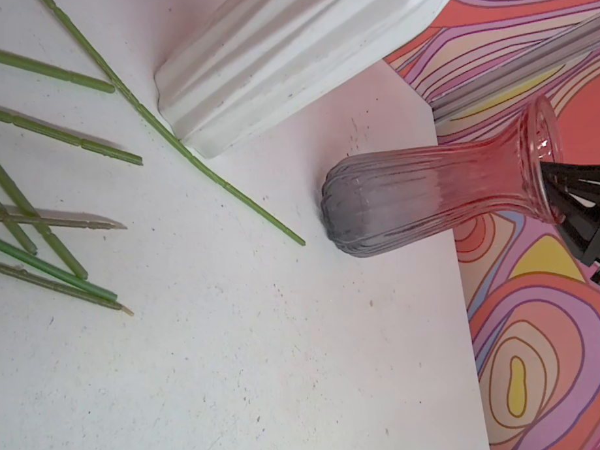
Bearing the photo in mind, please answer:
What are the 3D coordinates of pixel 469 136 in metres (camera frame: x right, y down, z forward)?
(0.332, -0.156, 0.872)

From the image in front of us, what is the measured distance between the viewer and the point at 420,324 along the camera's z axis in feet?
1.93

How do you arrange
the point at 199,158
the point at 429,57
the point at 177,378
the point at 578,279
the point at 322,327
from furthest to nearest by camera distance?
the point at 429,57 > the point at 578,279 > the point at 322,327 > the point at 199,158 > the point at 177,378

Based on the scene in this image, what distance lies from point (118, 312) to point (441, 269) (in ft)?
1.77

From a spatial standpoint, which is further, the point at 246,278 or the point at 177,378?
the point at 246,278

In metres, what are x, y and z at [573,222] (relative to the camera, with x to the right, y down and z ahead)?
(0.227, -0.001, 0.357)

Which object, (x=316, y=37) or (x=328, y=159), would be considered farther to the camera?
(x=328, y=159)

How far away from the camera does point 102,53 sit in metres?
0.33

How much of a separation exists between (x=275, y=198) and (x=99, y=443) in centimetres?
24.7

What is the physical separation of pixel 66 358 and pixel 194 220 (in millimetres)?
133

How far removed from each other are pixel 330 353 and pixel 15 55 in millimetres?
322

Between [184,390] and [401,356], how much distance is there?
317mm

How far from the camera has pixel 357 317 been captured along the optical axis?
1.562 feet

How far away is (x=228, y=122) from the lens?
1.086ft

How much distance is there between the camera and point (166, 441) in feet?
0.89

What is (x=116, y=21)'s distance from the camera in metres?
0.34

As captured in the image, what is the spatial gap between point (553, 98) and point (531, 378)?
1.497 feet

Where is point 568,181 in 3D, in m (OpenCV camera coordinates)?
(0.231, -0.033, 0.376)

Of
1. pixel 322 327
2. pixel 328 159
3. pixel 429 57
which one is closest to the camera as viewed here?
pixel 322 327

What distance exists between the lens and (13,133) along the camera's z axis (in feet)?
0.86

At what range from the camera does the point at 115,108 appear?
1.048 ft

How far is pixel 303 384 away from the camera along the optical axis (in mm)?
381

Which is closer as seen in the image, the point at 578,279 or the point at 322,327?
the point at 322,327
